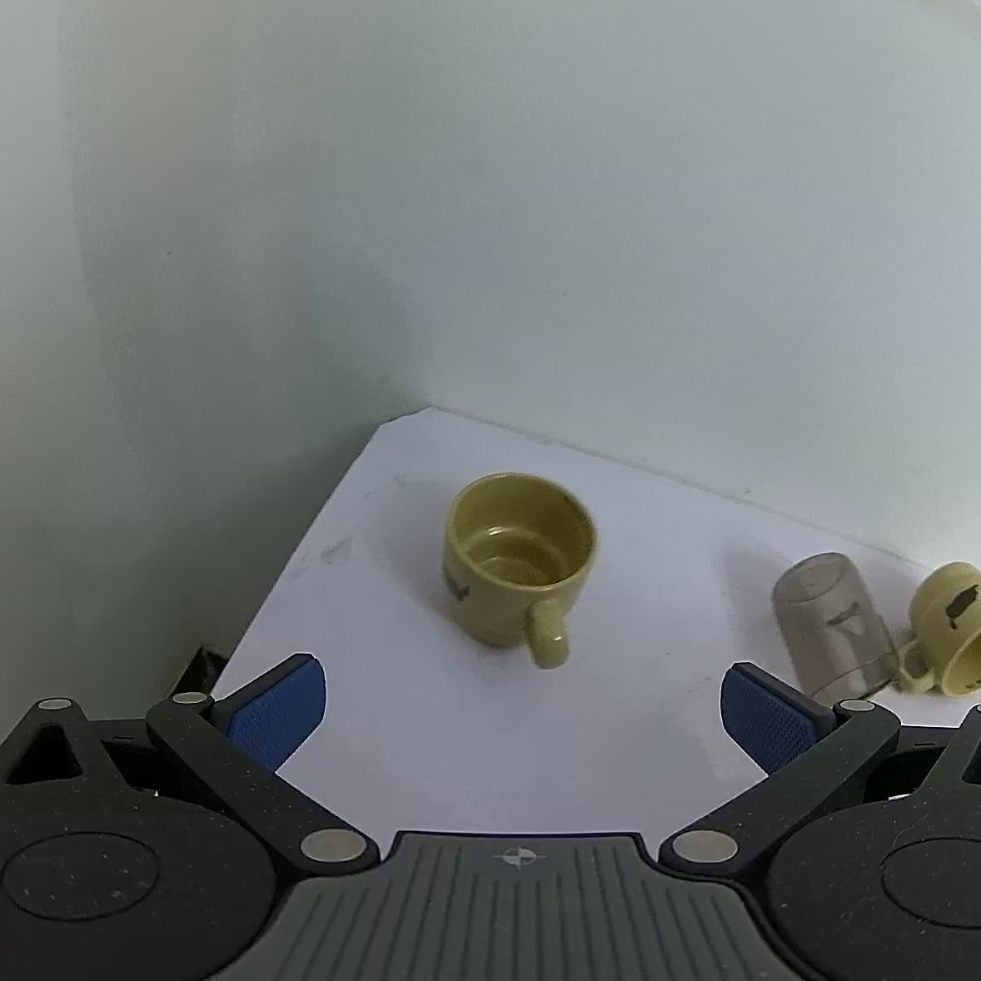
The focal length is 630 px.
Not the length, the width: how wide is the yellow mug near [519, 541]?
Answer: Roughly 3.1 inches.
